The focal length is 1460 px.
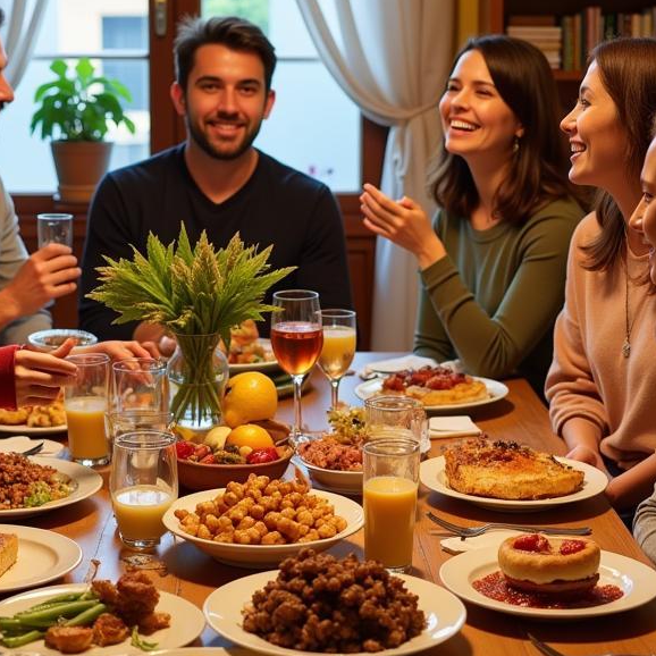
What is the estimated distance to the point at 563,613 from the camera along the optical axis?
1.60 metres

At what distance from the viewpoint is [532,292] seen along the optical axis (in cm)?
298

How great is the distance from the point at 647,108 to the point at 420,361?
2.35 feet

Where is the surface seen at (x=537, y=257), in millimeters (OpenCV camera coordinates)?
(434, -148, 3041)

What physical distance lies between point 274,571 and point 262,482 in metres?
0.19

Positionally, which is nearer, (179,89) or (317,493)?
(317,493)

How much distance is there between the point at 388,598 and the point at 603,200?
1346 millimetres

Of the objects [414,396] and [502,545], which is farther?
[414,396]

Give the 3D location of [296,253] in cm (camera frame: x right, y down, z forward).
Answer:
(-8, -18, 351)

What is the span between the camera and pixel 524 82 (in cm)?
319

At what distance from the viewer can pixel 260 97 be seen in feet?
11.4

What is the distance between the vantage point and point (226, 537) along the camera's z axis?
1748 mm

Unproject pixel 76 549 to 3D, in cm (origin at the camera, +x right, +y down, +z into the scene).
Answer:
(-31, 27, 177)

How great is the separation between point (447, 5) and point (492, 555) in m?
3.51

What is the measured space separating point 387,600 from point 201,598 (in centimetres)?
27

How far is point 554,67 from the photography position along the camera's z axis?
194 inches

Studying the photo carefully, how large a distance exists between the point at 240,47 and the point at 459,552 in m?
1.91

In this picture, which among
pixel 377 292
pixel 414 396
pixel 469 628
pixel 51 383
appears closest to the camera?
pixel 469 628

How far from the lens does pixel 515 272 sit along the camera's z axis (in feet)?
10.2

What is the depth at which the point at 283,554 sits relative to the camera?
1733 mm

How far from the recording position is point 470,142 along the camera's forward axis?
3.19m

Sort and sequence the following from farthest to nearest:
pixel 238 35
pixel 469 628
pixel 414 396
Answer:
pixel 238 35 > pixel 414 396 > pixel 469 628

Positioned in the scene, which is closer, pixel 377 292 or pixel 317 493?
pixel 317 493
